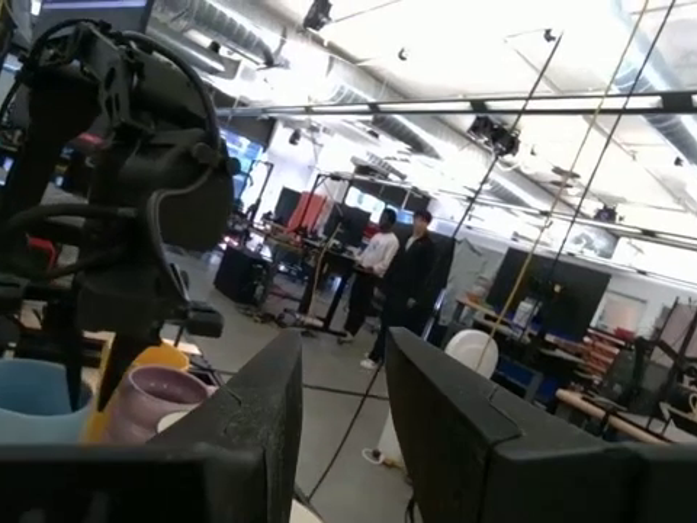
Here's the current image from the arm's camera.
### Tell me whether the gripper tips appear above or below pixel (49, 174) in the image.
below

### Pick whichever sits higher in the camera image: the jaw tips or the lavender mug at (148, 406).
the jaw tips

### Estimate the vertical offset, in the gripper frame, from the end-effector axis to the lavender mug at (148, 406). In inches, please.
7.6 inches down

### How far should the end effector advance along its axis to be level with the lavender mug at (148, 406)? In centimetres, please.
22.8 centimetres

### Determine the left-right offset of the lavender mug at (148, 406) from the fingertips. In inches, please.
5.5 inches to the left

